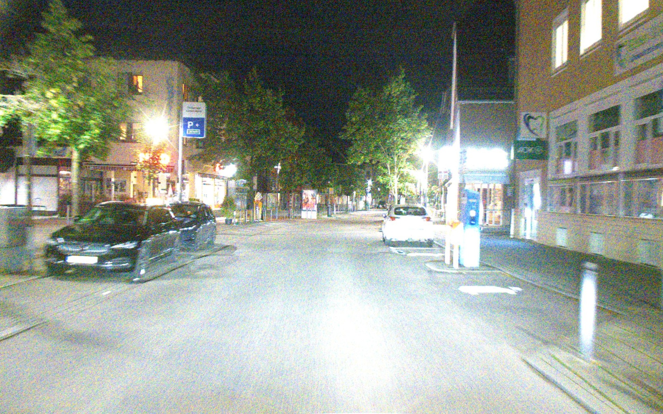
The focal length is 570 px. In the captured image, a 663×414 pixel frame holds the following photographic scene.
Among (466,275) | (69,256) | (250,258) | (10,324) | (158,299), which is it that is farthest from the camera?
(250,258)

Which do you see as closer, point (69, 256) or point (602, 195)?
point (69, 256)

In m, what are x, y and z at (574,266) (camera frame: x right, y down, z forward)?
(5.62, 1.31, 13.16)

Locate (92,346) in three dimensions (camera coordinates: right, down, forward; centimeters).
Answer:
(-257, 144, 620)

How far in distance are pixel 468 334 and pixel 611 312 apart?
2.57m

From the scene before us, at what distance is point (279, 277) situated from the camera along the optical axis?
11805 millimetres

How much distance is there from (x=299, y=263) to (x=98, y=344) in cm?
841

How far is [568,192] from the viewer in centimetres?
1861

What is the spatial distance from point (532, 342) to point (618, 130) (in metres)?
11.8

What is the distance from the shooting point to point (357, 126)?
36716mm

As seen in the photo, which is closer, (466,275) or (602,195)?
(466,275)

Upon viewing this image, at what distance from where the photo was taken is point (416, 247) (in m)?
19.3

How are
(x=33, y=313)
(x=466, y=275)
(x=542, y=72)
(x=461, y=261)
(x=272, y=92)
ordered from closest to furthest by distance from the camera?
(x=33, y=313), (x=466, y=275), (x=461, y=261), (x=542, y=72), (x=272, y=92)

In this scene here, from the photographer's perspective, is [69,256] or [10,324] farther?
[69,256]

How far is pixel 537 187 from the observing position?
74.6ft

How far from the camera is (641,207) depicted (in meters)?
14.4

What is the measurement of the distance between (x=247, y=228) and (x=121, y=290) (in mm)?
21783

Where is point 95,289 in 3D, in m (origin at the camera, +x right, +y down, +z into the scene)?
(-4.25, 1.42, 10.36)

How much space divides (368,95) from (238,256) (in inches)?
978

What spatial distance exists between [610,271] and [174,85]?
3139cm

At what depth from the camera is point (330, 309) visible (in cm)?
830

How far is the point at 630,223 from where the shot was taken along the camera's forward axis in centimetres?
1480

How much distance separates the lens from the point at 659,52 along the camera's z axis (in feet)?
43.0
